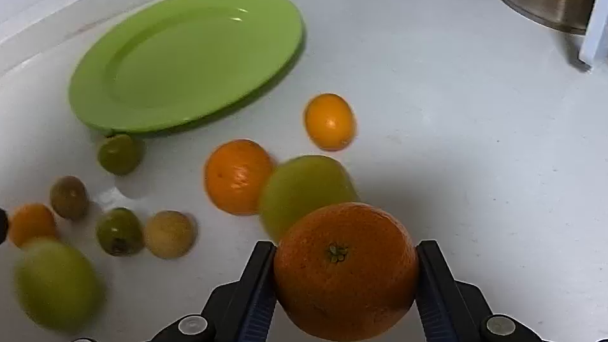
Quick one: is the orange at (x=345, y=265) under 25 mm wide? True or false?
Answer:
false
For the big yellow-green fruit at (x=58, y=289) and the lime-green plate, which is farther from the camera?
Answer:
Seen from the camera, of the big yellow-green fruit at (x=58, y=289) and the lime-green plate the further one is the lime-green plate.
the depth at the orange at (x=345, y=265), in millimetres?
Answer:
Measured from the camera, the orange at (x=345, y=265) is 97 mm away.
